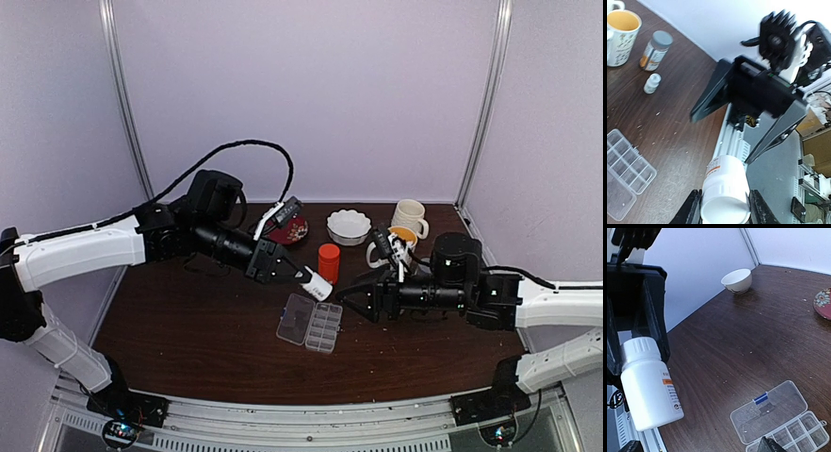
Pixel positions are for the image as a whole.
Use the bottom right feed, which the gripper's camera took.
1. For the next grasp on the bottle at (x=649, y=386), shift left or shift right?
Left
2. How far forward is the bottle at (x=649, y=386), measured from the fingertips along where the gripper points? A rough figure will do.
2 centimetres
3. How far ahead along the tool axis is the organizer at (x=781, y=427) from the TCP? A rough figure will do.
13 centimetres
